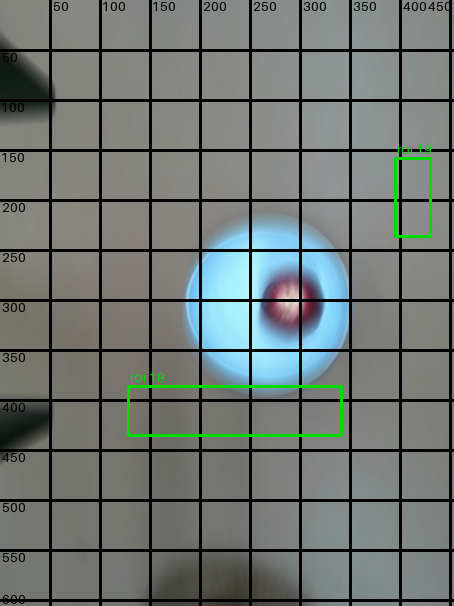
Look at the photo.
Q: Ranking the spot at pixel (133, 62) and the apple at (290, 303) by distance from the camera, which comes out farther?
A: I'd go with the spot at pixel (133, 62).
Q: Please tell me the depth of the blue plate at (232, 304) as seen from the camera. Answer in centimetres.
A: Its depth is about 62 cm.
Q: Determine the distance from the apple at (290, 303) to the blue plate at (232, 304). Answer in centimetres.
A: Just about 11 cm.
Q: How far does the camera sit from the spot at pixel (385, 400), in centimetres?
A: Estimated at 60 cm.
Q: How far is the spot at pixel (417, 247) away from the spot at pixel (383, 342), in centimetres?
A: They're about 12 cm apart.
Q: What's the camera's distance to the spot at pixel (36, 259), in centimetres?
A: Roughly 67 cm from the viewpoint.
